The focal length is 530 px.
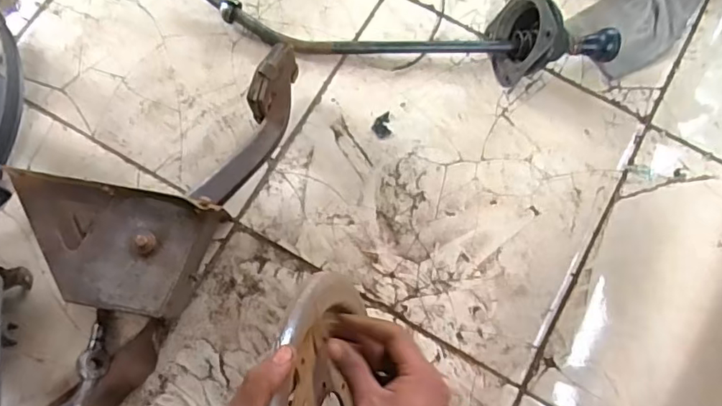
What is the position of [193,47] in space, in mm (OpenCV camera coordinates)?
(-227, -209, 719)

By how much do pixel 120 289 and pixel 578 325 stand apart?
54.3cm

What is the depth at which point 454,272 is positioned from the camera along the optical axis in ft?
2.190

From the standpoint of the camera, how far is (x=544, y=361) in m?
0.645

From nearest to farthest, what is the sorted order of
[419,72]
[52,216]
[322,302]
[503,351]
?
[322,302] → [52,216] → [503,351] → [419,72]

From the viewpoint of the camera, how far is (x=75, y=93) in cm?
69.5

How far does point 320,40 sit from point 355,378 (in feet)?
1.589

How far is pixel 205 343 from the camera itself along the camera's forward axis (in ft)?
2.061

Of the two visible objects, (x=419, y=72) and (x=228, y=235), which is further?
(x=419, y=72)

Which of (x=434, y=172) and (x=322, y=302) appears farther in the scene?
(x=434, y=172)

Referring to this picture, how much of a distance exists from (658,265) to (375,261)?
0.355 meters

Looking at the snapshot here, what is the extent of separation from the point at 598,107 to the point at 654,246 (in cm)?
19.6

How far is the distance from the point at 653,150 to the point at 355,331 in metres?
0.513

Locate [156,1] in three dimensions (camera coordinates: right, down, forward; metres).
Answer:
(-0.279, -0.273, 0.728)

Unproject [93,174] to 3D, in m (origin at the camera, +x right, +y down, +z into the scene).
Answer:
(-0.343, -0.035, 0.667)

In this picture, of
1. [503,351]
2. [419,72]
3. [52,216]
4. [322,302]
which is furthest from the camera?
[419,72]

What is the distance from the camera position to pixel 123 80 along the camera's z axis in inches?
27.70

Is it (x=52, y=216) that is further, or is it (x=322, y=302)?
(x=52, y=216)

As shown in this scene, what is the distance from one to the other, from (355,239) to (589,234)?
0.973 feet

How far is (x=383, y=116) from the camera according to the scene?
71.4cm

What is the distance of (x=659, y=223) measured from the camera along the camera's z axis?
699 millimetres

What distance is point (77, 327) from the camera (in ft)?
2.034

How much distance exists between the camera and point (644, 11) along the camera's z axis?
0.754 m
